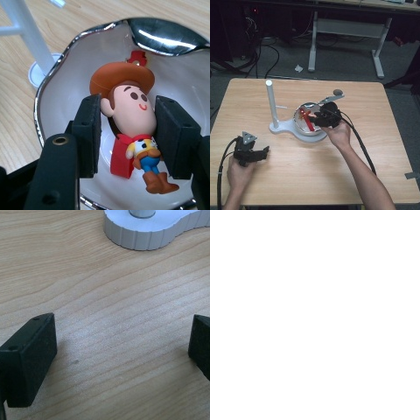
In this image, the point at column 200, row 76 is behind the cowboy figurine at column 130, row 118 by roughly thirty-nine millimetres.
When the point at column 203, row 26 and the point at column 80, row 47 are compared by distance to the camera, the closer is the point at column 80, row 47.
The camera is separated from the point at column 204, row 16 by two hundred sixty-nine millimetres.
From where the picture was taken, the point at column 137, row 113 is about eighty-eight millimetres away.
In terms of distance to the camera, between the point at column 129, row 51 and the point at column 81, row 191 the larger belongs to the point at column 129, row 51.
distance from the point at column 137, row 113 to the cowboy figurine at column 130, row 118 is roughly four millimetres
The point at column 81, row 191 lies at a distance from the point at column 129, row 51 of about one hundred seven millimetres.
